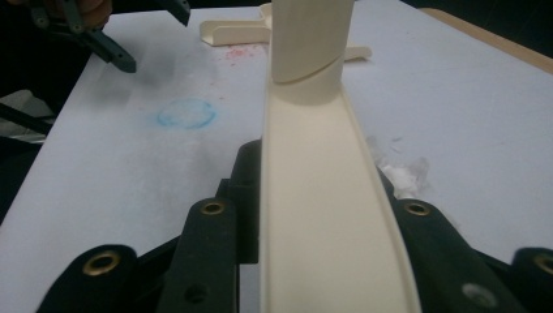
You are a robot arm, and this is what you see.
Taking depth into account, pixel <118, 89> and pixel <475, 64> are 387 mm apart.
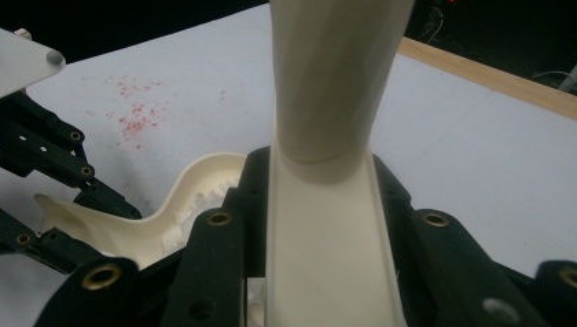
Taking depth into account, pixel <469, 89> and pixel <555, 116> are 83 mm apart.
